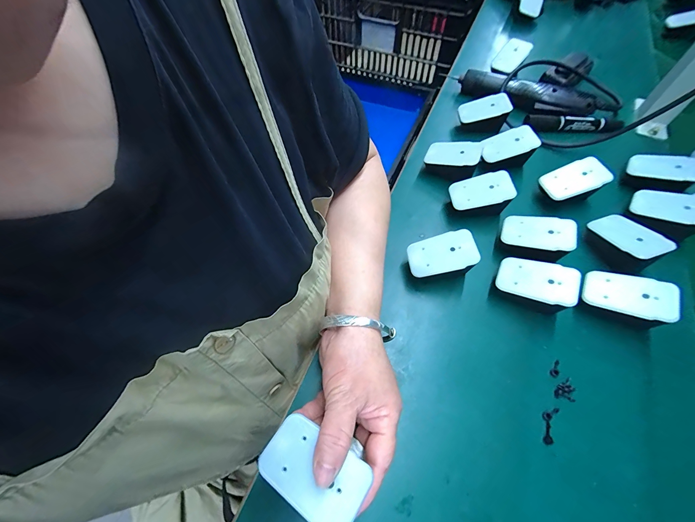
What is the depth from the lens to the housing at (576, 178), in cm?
36.3
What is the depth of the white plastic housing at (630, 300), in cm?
28.7
